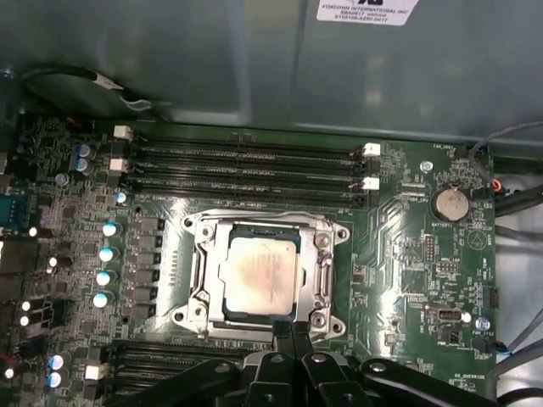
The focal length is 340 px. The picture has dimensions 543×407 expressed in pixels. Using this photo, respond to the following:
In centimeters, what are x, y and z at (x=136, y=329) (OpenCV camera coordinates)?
(-7.9, 7.2, 19.8)

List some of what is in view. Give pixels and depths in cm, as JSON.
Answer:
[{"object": "silvery cover", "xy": [322, 271], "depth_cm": 19.7}, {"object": "green board", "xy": [407, 253], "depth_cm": 20.5}, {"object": "chip", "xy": [260, 273], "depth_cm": 19.5}]

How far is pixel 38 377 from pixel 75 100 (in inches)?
6.37

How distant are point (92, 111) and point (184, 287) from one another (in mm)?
122

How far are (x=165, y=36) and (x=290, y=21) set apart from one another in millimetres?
52

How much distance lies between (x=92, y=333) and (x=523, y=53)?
0.818 ft

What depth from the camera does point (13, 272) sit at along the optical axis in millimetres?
189

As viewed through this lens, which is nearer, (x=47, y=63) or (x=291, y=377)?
(x=291, y=377)

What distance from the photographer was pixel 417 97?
0.535ft

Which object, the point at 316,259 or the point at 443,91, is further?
the point at 316,259

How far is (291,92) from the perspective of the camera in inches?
6.63

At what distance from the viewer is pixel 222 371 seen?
104mm

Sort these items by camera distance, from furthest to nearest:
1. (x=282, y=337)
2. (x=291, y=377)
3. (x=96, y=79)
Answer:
(x=96, y=79), (x=282, y=337), (x=291, y=377)

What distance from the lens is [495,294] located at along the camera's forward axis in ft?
0.649

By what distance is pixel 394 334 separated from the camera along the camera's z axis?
19.9 centimetres

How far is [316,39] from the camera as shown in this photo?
0.411ft

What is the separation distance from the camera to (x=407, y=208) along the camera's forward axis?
20.9 centimetres

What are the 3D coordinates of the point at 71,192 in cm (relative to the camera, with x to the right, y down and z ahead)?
(-12.3, -0.9, 20.8)
